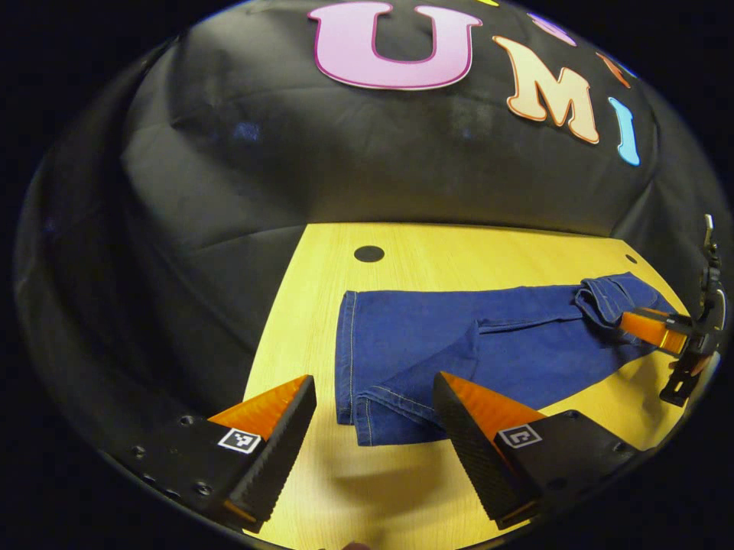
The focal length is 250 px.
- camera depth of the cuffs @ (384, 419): 191 mm
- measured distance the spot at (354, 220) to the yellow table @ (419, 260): 183 mm
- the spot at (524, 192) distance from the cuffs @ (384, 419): 586 mm
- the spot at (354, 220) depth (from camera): 526 mm
